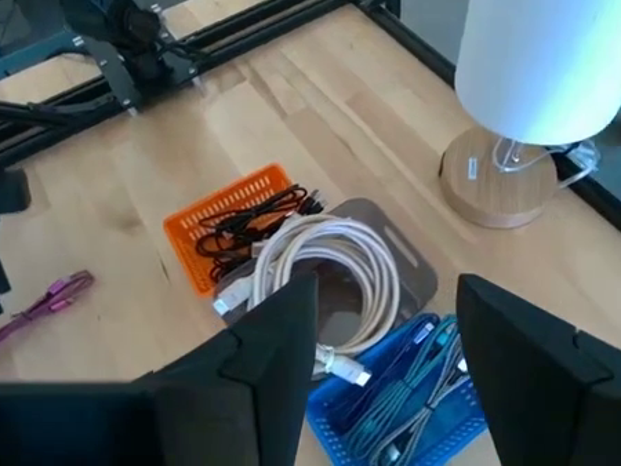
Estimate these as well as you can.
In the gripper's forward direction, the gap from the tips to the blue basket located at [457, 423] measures 9.0 in.
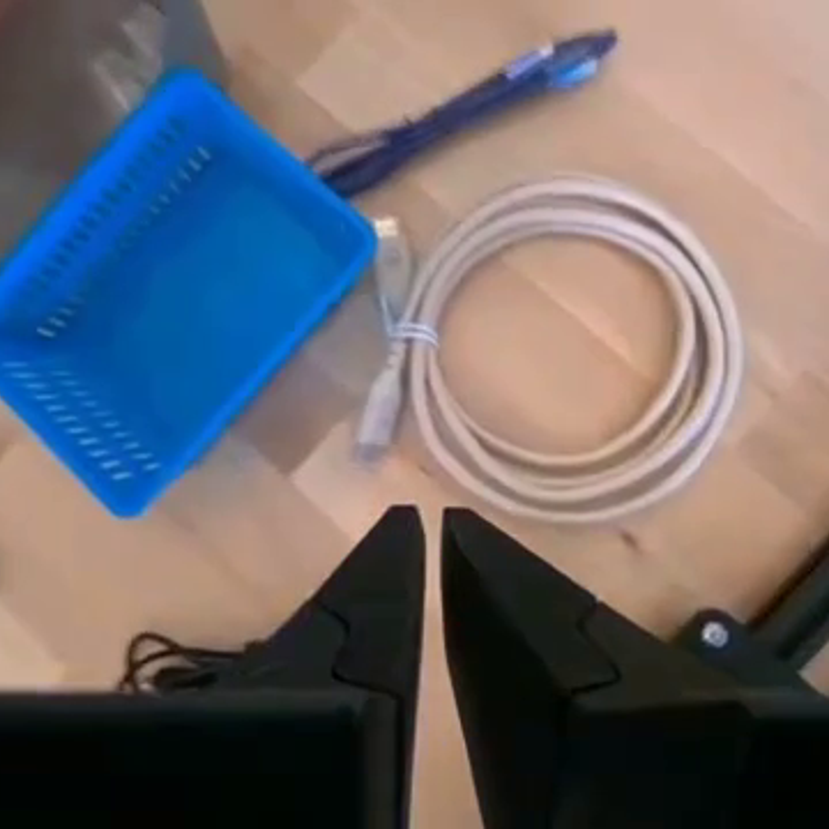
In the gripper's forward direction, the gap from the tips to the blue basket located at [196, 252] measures 10.3 in.
